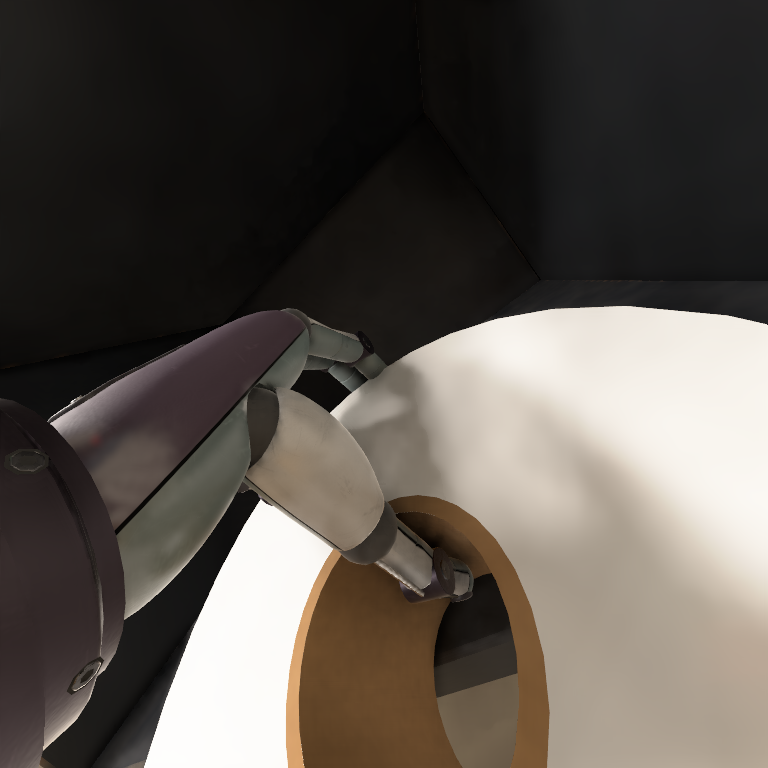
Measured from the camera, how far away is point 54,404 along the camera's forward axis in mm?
433

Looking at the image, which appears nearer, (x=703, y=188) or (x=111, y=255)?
(x=703, y=188)

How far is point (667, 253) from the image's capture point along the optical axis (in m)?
0.282

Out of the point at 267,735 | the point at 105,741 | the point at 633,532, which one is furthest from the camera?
the point at 105,741

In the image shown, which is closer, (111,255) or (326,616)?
(326,616)

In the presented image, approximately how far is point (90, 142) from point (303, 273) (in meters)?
0.501

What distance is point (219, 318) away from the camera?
780 millimetres

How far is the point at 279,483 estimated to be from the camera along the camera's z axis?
0.081 meters

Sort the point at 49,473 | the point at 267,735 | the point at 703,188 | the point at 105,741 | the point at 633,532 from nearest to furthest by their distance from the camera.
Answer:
the point at 49,473, the point at 633,532, the point at 267,735, the point at 703,188, the point at 105,741

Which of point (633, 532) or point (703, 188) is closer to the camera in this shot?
point (633, 532)

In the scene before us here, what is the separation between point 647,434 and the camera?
0.259ft

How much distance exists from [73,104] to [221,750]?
39.6 cm

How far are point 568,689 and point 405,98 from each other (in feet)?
2.367

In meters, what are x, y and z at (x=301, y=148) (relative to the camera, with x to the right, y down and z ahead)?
(-0.120, -0.341, 0.454)

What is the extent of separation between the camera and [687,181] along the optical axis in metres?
0.218

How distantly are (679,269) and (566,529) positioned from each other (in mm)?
331

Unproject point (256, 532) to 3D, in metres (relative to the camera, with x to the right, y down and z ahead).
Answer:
(-0.071, 0.083, 0.175)

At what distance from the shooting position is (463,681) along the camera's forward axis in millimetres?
153

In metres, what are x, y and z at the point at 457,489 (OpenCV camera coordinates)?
(0.025, 0.036, 0.106)

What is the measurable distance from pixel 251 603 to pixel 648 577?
0.150 m

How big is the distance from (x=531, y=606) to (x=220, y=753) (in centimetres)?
12.0

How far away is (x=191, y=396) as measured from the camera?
6.7 centimetres

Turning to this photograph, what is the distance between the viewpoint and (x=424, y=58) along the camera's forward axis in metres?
0.461
